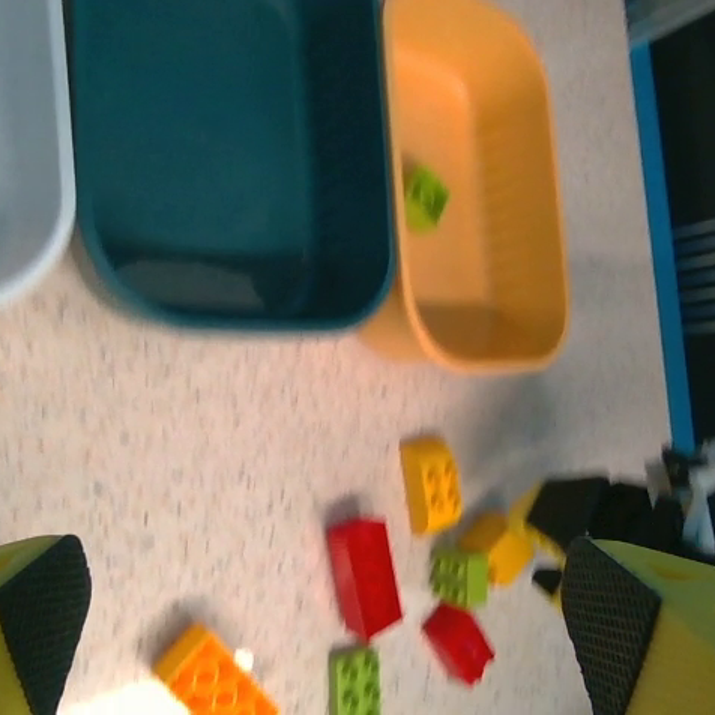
A ruler laid along the yellow block at pixel (431, 485) would read about 6.0 centimetres.
The image puts the yellow block at pixel (431, 485) at a depth of 38.0 centimetres.
A grasp on the yellow block at pixel (431, 485) requires a jaw opening of about 3.5 centimetres.
The depth of the green brick at pixel (355, 669) is 34.3 centimetres.
